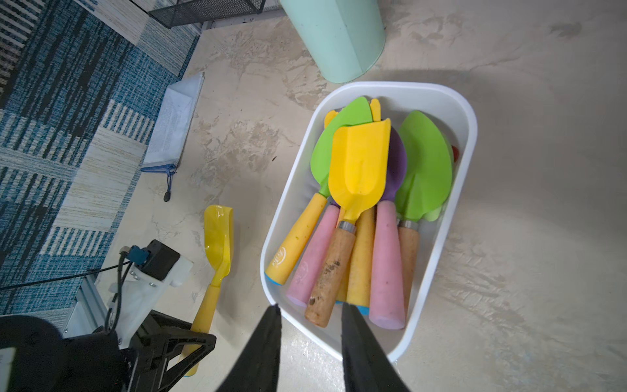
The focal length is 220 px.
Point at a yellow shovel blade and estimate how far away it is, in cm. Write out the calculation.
Pixel: (360, 142)
Endpoints: (352, 223), (362, 124)
Size in pixels = √((362 - 352)² + (223 - 124)²) = 100 px
True size ≈ 9.9 cm
Depth = focal length · true size / size in pixels = 220 · 9.9 / 100 = 21.8 cm
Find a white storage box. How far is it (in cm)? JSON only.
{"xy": [441, 102], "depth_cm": 21.2}
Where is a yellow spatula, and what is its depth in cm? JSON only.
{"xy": [218, 215], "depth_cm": 31.9}
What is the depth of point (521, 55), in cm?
24.0
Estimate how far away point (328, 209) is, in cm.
25.4
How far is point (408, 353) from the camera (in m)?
0.223
